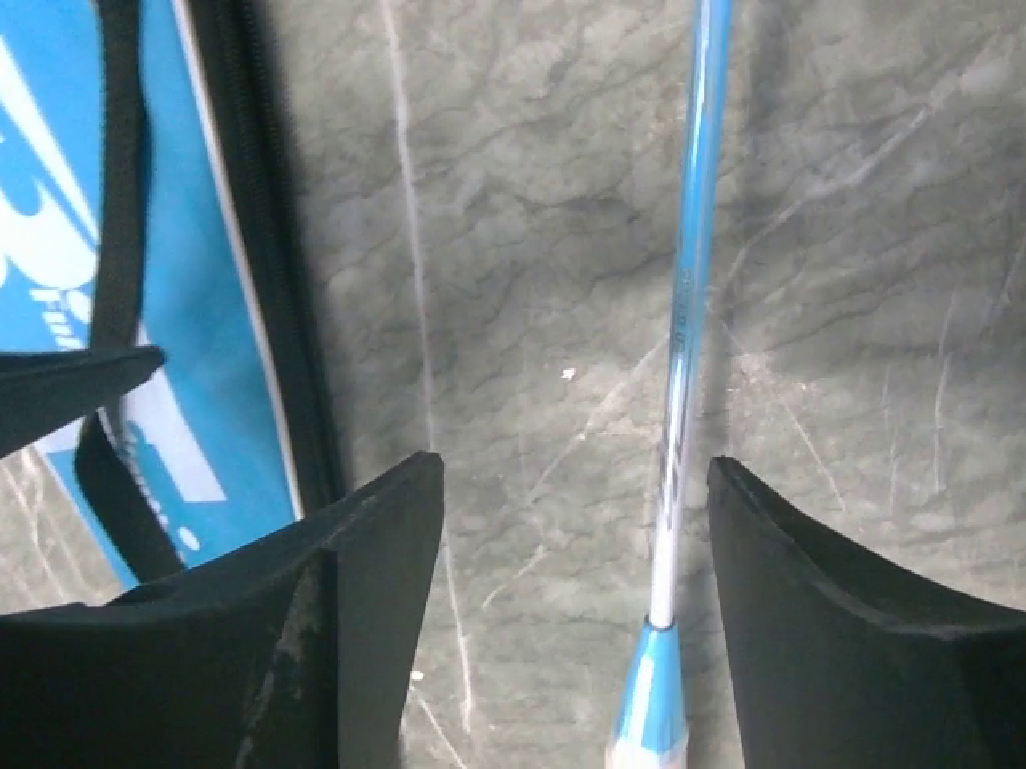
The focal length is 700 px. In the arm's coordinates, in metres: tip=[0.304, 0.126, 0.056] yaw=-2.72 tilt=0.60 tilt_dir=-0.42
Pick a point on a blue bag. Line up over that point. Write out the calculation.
Blue bag: pixel (98, 193)
Where the gripper would land: (650, 383)
Gap right in the picture ≈ -0.191 m
Gap up in the picture ≈ 0.040 m
Picture right, in the arm's axes = (cos(yaw), sin(yaw)) = (cos(-2.72), sin(-2.72)) = (-0.912, -0.409)
Picture up, in the arm's axes = (-sin(yaw), cos(yaw)) = (0.409, -0.912)
Move = gap right × picture right + gap up × picture up = -0.191 × (-0.912, -0.409) + 0.040 × (0.409, -0.912) = (0.191, 0.042) m
Goal = tip + move = (0.304, 0.126) + (0.191, 0.042) = (0.495, 0.168) m
Length of the move = √(0.191² + 0.042²) = 0.196 m
Already lined up (within 0.02 m)? 0.196 ≥ 0.02, so no
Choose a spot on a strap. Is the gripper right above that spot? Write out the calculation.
Strap: pixel (121, 508)
Where the gripper would land: (650, 383)
Gap right in the picture ≈ -0.231 m
Gap up in the picture ≈ -0.095 m
Picture right, in the arm's axes = (cos(yaw), sin(yaw)) = (cos(-2.72), sin(-2.72)) = (-0.912, -0.409)
Picture up, in the arm's axes = (-sin(yaw), cos(yaw)) = (0.409, -0.912)
Move = gap right × picture right + gap up × picture up = -0.231 × (-0.912, -0.409) + (-0.095) × (0.409, -0.912) = (0.172, 0.181) m
Goal = tip + move = (0.304, 0.126) + (0.172, 0.181) = (0.476, 0.307) m
Length of the move = √(0.172² + 0.181²) = 0.250 m
Lined up (within 0.02 m)? 0.250 ≥ 0.02, so no
